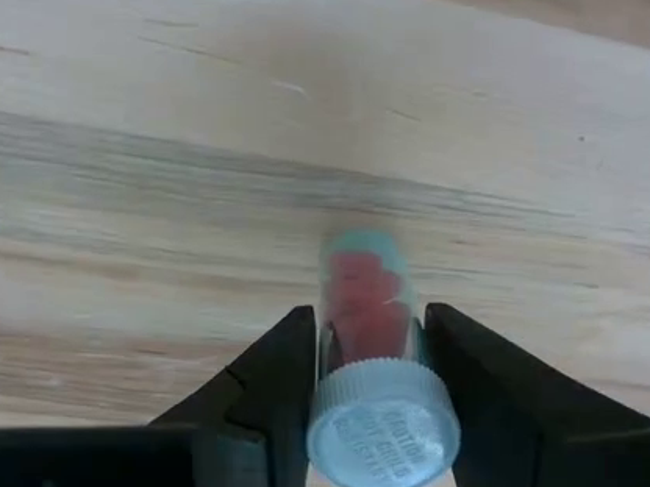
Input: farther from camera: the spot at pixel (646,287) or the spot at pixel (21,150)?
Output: spot at pixel (646,287)
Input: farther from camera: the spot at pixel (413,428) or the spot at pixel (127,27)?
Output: spot at pixel (127,27)
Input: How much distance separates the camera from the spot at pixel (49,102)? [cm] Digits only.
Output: 11.7
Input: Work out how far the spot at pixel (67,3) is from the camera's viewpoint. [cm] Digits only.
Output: 11.0
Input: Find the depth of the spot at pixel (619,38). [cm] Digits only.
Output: 12.4
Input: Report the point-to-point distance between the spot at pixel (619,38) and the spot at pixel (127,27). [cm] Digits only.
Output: 11.8
